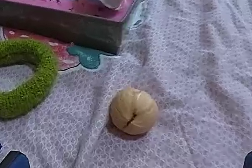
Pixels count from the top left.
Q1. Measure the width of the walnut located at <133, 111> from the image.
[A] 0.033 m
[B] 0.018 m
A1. A

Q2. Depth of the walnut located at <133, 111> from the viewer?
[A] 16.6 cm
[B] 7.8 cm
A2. A

